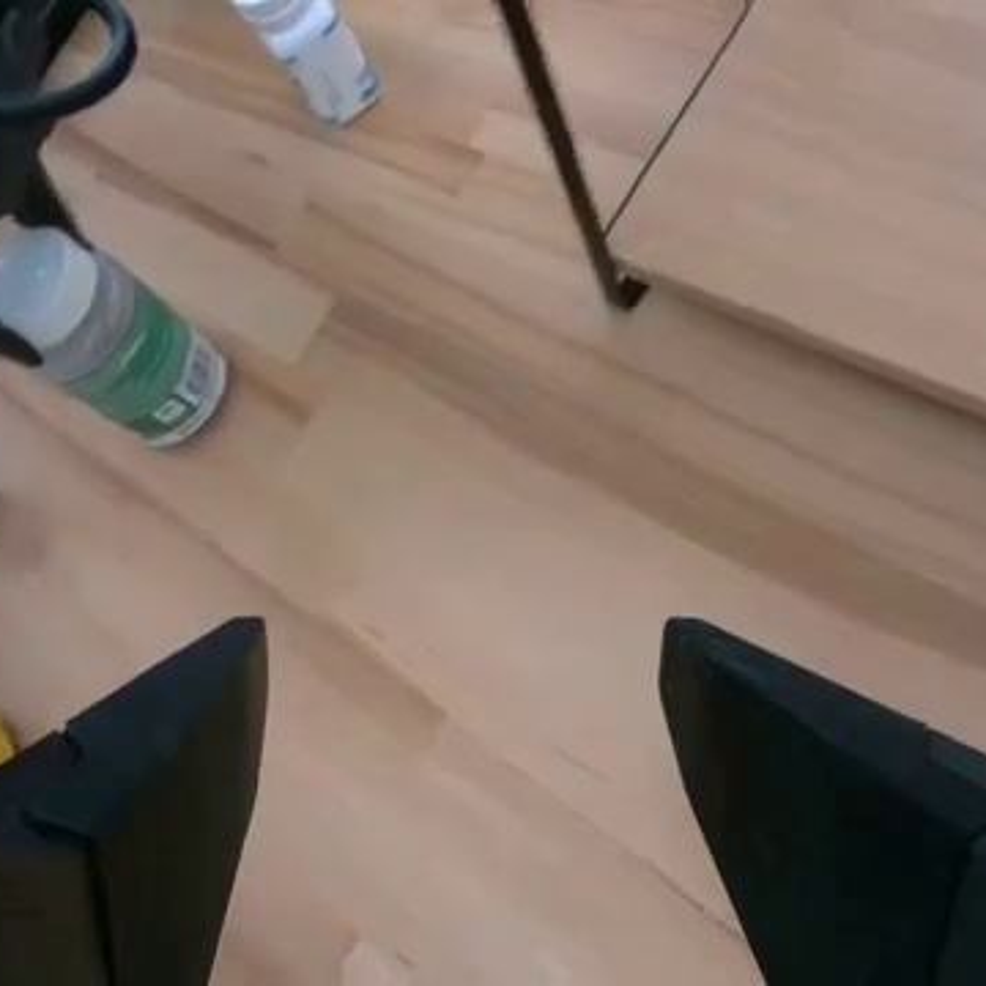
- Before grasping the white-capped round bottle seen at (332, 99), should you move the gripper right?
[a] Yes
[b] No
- b
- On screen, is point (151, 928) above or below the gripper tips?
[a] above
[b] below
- b
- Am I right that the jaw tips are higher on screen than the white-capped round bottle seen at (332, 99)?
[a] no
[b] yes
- a
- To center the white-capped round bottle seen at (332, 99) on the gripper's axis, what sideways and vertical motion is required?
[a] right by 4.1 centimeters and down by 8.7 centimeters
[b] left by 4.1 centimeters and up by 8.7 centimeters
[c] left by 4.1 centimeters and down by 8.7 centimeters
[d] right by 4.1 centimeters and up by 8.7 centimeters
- b
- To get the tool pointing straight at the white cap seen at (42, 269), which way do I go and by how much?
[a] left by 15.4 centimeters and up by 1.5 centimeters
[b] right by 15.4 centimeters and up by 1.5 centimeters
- a
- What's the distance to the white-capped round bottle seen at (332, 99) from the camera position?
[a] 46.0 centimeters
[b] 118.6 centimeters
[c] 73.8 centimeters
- a
